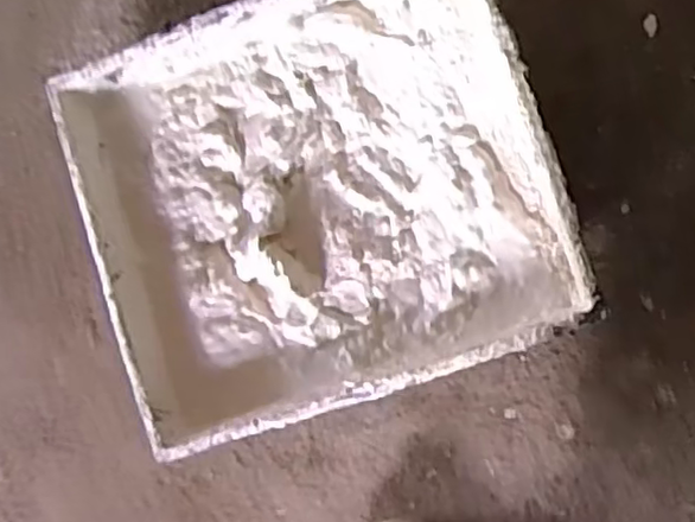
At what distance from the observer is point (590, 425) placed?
0.560 meters

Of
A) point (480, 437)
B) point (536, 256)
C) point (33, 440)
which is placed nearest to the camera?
point (536, 256)

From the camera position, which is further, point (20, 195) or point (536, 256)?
point (20, 195)

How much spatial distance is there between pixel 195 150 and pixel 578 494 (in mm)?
386

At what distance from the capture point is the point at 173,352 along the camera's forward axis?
1.988 feet

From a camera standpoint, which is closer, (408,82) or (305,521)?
(408,82)

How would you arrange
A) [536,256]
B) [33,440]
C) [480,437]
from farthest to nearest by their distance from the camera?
[33,440], [480,437], [536,256]

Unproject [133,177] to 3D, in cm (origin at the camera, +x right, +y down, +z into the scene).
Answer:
(-16.7, -6.6, 61.5)

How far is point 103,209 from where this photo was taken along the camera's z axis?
23.12 inches

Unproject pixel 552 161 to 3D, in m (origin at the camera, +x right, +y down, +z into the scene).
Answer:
(0.134, -0.065, 0.490)

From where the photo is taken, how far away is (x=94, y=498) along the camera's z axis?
2.107 ft

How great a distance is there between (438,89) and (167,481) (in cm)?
37.7

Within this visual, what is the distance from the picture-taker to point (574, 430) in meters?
0.563

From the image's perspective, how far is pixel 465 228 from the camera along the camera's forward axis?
536 millimetres

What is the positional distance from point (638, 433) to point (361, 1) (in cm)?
37.7

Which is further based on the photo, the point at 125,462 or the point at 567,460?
the point at 125,462

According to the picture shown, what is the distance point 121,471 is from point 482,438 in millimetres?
285

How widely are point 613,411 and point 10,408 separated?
1.557 feet

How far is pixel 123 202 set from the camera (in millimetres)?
601

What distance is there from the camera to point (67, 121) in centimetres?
58.2

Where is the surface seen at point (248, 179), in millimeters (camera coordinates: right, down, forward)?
(-74, -62, 585)

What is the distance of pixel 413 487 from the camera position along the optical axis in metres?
0.594

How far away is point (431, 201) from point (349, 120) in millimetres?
88
